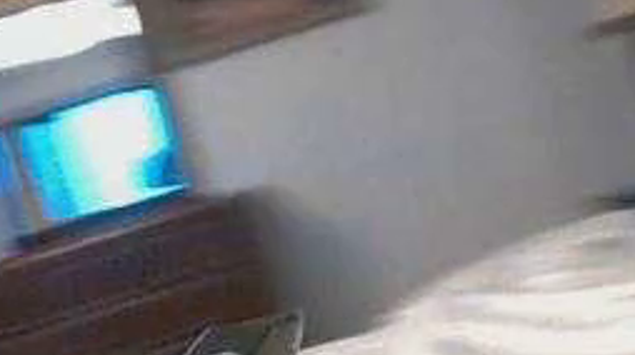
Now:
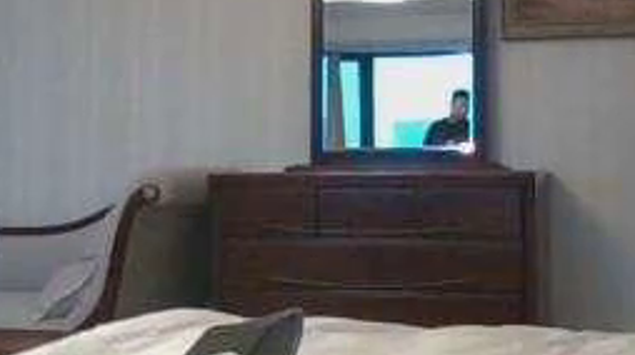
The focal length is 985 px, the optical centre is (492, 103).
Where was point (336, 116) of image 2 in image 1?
[25, 194]
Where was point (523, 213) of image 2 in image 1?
[242, 237]
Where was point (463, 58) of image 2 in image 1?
[146, 96]
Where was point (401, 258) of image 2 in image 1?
[129, 323]
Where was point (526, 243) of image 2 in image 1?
[251, 266]
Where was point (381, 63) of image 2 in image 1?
[52, 130]
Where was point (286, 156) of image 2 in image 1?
out of view
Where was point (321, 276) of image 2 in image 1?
out of view
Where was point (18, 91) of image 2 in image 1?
out of view
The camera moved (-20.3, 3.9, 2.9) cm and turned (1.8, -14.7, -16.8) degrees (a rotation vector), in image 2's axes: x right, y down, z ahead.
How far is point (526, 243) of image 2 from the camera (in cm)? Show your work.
Same point in image 1: (251, 266)
Lens distortion: small
With the camera's turn undone = (251, 266) rotated by (-1.8, 14.7, 16.8) degrees = (465, 253)
Parallax in x = 465 - 526 = -61 px
Pixels from centre = 465 - 492 = -27 px
Depth = (focal length * move right - pixels from centre * move ahead) / parallax = (985 * (-20.3) - (-27) * 2.9) / (-61) = (-19995.5 - (-78.3)) / (-61) = -19917.2 / (-61) = 326.5 cm
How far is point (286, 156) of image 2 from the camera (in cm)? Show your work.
Same point in image 1: out of view, so can't triangulate
Depth: about 385.1 cm
